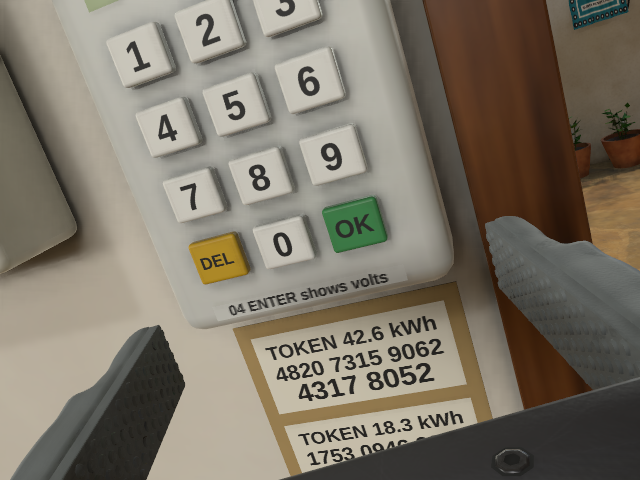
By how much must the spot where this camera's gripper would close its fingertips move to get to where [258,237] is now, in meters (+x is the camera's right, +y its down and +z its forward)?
(-0.035, -0.023, 0.102)

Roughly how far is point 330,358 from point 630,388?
306mm

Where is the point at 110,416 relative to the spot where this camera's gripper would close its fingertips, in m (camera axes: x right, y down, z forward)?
(-0.055, 0.021, -0.047)

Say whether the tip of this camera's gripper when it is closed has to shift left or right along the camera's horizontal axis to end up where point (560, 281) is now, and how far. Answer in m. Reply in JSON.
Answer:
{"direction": "right", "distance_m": 0.050}

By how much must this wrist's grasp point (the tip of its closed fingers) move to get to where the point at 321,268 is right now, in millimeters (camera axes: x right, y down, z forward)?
(-2, -7, 109)

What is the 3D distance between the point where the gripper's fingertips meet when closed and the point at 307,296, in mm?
116

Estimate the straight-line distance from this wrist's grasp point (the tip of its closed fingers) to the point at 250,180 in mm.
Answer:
112

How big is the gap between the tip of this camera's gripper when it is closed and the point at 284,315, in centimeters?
18.4

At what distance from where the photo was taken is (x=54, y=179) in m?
0.36

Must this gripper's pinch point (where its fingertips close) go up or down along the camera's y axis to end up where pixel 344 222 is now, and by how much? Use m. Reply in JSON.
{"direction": "up", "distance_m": 0.031}

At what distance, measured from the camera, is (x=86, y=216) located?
36.8 cm

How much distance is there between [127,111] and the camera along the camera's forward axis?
28.5 cm

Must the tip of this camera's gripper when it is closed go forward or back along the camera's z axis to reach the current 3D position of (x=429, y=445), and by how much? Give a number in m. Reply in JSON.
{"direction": "back", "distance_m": 0.114}

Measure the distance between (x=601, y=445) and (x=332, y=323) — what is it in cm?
29.9

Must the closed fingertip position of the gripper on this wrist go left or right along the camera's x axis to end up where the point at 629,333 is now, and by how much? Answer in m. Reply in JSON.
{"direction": "right", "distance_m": 0.051}

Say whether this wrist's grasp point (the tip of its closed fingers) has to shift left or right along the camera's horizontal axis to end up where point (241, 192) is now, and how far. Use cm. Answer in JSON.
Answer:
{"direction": "left", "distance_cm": 4.2}

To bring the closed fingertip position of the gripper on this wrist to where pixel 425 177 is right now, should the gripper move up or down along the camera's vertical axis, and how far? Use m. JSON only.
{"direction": "up", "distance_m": 0.052}

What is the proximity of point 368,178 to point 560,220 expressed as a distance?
10.8cm

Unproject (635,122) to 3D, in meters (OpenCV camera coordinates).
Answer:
(2.601, -0.969, 4.601)

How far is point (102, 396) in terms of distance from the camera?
0.14 m
